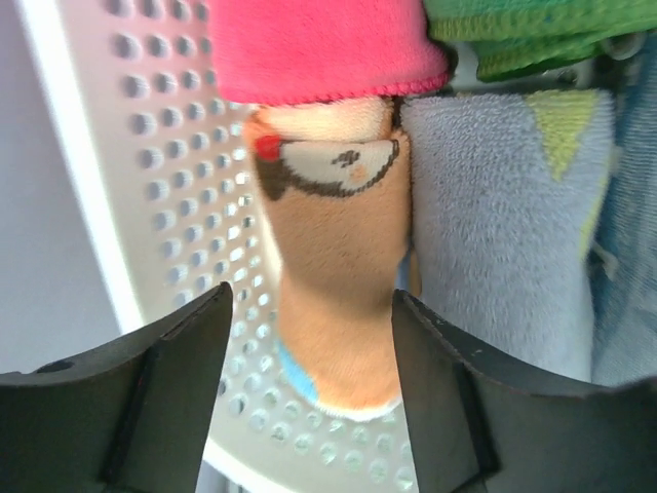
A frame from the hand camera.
Query: Sighting down the gripper, is the towel at (509, 174) within 33 mm of that line? Yes or no?
Result: no
Query: How far from the camera would you say the towel at (509, 174) is?
Result: 107 mm
